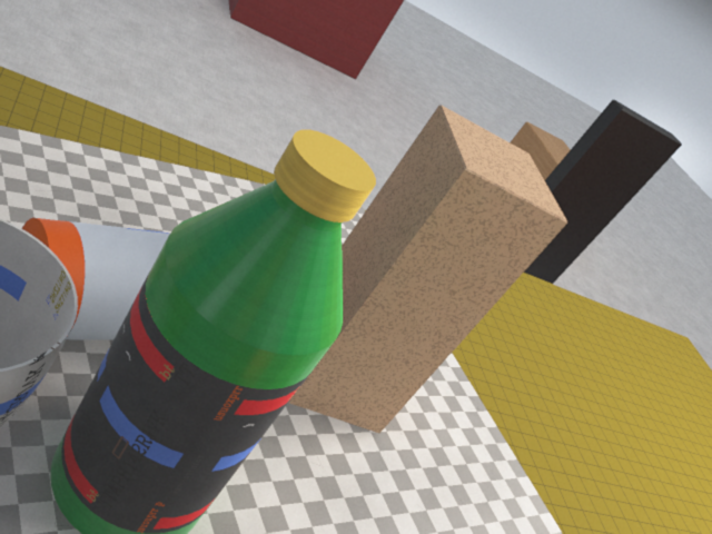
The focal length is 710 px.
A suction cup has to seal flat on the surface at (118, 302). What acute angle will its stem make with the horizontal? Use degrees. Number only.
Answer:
27
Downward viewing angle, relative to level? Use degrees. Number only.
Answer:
29
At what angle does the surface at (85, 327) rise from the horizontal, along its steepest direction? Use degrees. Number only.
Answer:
84
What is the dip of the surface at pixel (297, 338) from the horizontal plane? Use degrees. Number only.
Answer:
59
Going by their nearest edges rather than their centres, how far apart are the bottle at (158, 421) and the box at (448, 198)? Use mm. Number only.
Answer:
71
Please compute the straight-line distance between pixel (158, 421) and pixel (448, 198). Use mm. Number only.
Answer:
159
